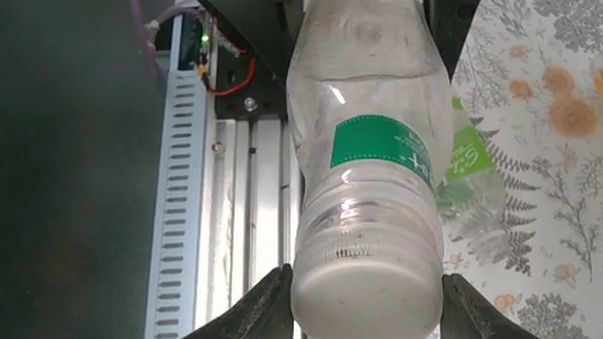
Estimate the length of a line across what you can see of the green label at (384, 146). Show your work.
Physical size ~ 3.1 cm
Edge pixels: (335, 136), (430, 157)
Size in the image = sqrt((430 - 335)**2 + (157 - 136)**2) = 97 px
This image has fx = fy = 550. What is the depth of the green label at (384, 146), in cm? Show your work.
Distance from the camera = focal length * physical size / size in the image = 550 * 3.1 / 97 = 17.6 cm
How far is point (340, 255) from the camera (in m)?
0.133
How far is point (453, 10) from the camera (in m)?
0.213
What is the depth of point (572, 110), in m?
0.528
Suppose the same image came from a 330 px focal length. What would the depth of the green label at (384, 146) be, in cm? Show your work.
Distance from the camera = focal length * physical size / size in the image = 330 * 3.1 / 97 = 10.5 cm
